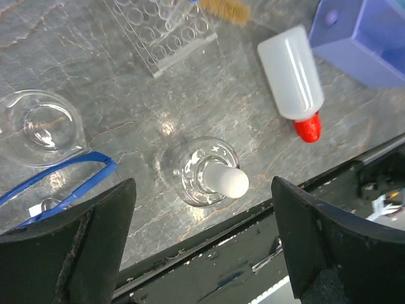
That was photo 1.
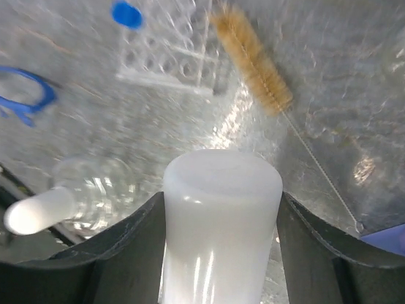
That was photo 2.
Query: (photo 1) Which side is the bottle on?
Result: Right
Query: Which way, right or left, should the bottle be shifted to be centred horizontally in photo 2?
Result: Right
